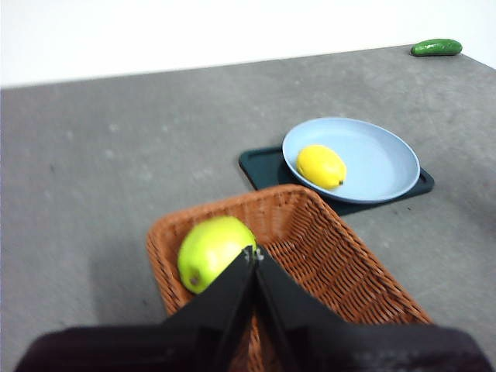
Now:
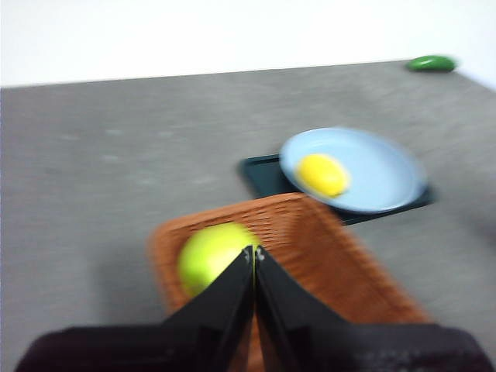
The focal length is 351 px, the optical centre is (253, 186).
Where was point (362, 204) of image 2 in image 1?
[362, 193]
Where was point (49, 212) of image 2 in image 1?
[51, 209]
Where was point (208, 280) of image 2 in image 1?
[207, 276]
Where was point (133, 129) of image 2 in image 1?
[133, 123]
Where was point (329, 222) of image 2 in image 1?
[328, 213]
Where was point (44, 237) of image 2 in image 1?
[46, 233]
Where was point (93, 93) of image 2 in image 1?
[92, 89]
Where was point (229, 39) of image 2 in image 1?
[227, 30]
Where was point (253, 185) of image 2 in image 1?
[253, 177]
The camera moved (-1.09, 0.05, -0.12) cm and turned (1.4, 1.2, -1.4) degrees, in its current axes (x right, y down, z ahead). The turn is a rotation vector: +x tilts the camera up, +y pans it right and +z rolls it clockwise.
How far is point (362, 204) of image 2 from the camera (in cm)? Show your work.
Same point in image 1: (362, 193)
Lens distortion: small
Without the rotation = (362, 193) rotated by (-1.4, -1.2, 1.4) degrees = (354, 204)
Disparity in x = 354 - 362 = -8 px, too small to triangulate
Depth by eye ~ 51.0 cm
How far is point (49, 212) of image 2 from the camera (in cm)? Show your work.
Same point in image 1: (51, 209)
Lens distortion: small
Without the rotation = (51, 209) rotated by (-1.4, -1.2, 1.4) degrees = (40, 213)
Disparity in x = 40 - 49 = -9 px, too small to triangulate
Depth by eye ~ 43.6 cm
